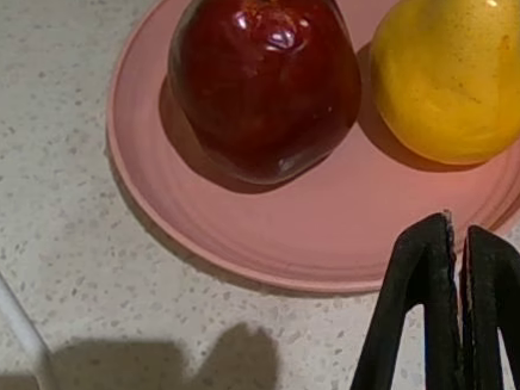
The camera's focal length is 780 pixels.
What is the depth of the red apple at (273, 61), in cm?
28.7
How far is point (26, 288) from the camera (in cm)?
31.1
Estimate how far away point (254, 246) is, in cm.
31.9
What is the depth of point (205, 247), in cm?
30.5
